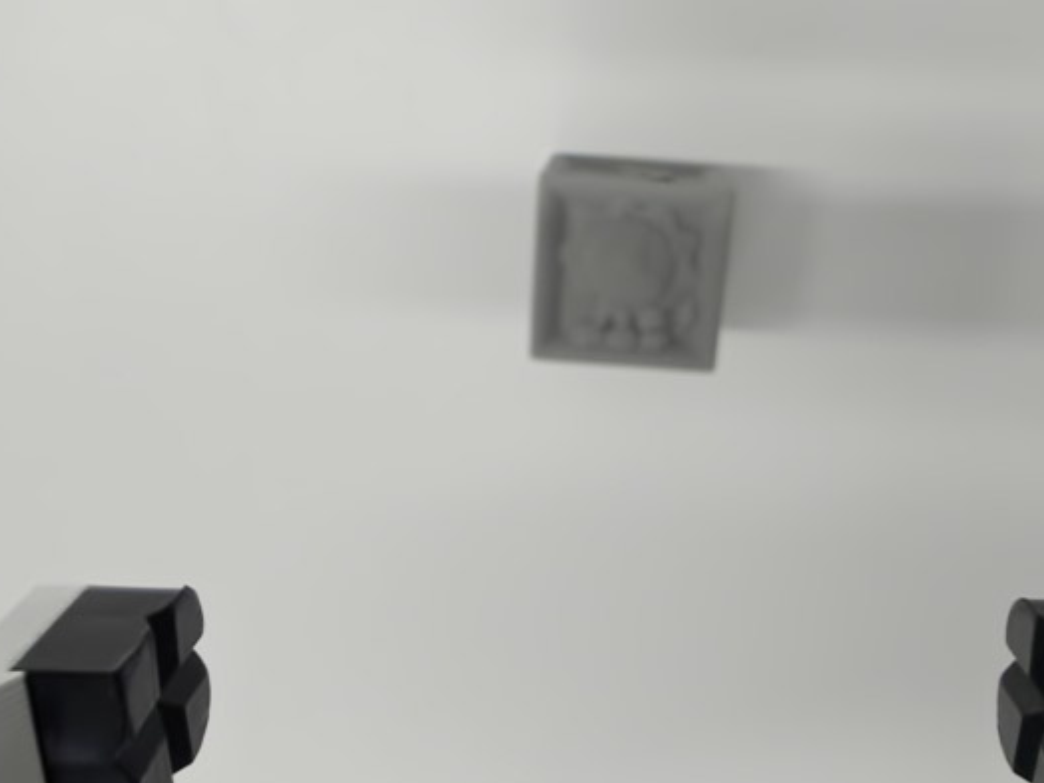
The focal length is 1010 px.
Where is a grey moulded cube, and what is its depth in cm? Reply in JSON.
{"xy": [634, 232], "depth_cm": 28.0}
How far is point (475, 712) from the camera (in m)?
0.388
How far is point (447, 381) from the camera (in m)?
0.349
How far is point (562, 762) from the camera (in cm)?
39.4
